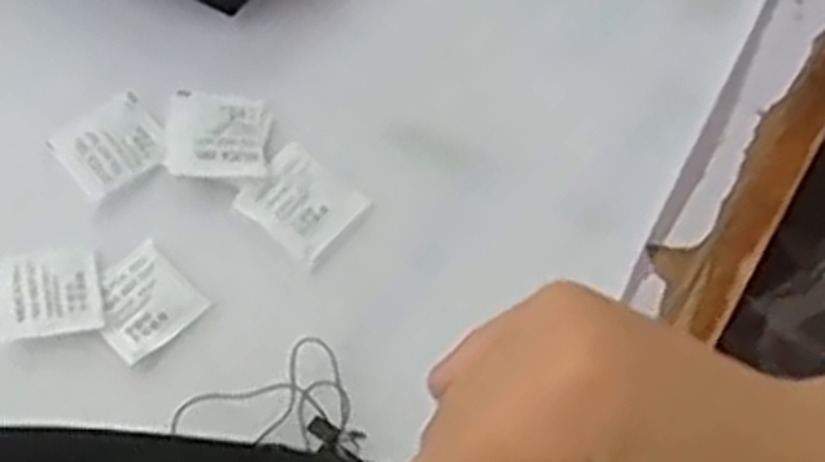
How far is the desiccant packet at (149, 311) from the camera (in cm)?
48.2
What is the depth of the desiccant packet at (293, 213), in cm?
50.3
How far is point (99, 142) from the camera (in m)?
0.51
